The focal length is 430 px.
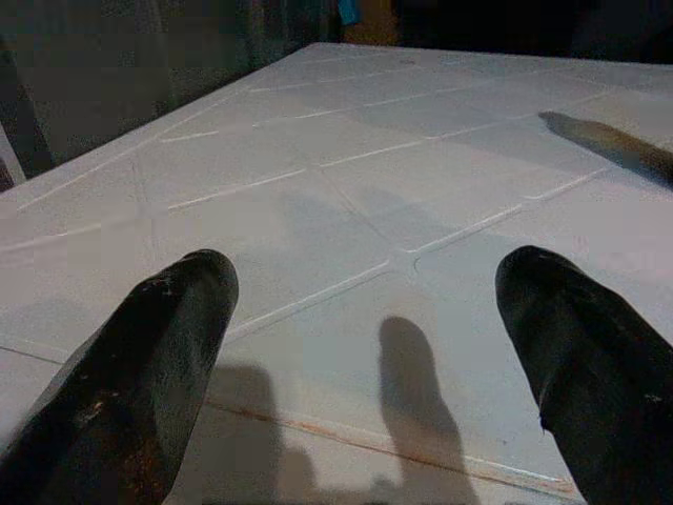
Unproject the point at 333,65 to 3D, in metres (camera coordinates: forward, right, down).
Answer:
(0.607, -0.012, -0.261)

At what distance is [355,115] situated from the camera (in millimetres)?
419

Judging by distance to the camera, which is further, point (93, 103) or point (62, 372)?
point (93, 103)

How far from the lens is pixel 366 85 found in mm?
513

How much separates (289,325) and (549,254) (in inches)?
4.43

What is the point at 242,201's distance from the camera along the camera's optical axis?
0.882ft

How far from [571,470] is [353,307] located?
4.74 inches

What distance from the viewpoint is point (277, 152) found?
0.338 meters

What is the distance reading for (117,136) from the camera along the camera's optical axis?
0.367 metres

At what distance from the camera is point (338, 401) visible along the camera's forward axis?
14.8 centimetres

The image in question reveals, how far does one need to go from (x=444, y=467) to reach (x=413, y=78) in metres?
0.511

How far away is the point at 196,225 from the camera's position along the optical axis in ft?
0.802

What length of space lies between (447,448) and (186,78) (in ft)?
1.470

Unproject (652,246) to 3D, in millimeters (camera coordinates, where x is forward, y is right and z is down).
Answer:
(237, 172, -2)

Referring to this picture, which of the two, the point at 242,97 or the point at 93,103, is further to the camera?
the point at 242,97

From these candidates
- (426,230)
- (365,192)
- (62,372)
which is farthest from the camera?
(365,192)

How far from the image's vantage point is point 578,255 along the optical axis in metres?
0.228

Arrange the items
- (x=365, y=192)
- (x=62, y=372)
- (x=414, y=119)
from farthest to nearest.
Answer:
1. (x=414, y=119)
2. (x=365, y=192)
3. (x=62, y=372)

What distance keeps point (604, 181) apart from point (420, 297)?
0.655 ft

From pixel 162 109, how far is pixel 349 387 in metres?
0.370

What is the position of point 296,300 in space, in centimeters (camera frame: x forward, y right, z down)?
(19.2, -2.1, 2.2)

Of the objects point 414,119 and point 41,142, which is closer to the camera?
point 41,142

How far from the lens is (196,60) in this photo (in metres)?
0.466
